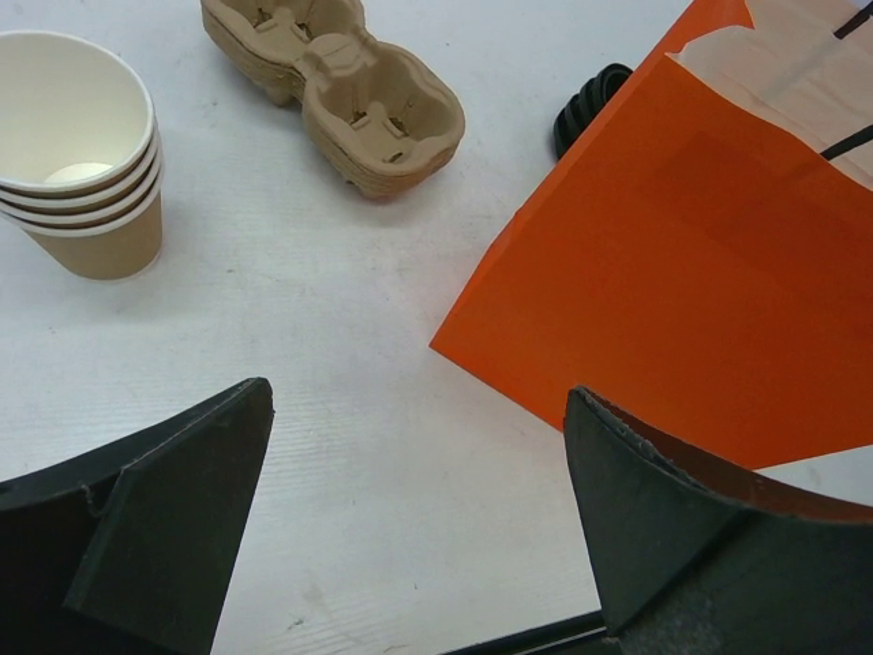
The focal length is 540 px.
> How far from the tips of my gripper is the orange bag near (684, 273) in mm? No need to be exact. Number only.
143
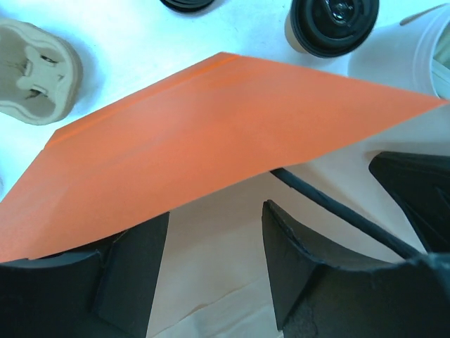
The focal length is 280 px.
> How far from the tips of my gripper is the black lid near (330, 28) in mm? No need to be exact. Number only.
228
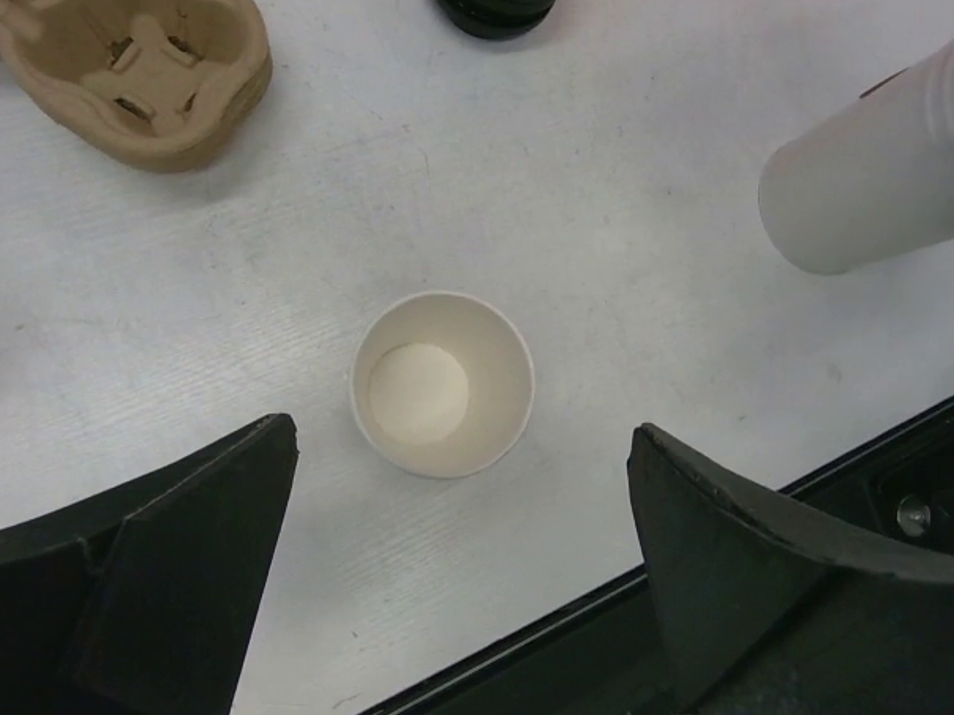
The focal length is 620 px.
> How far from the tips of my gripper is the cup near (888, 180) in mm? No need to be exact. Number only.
337
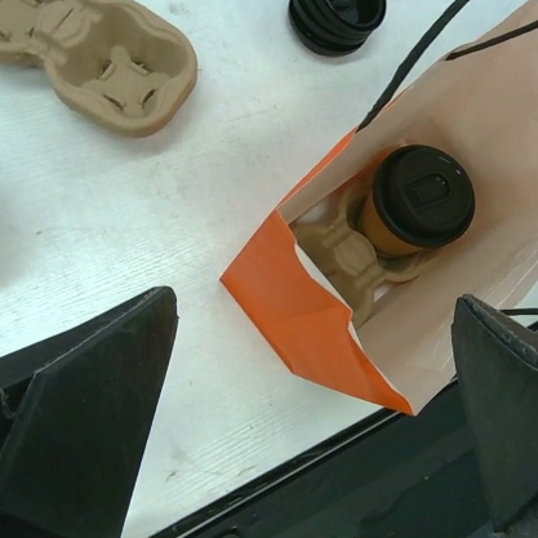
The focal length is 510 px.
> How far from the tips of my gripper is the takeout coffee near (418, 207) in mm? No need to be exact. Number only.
261
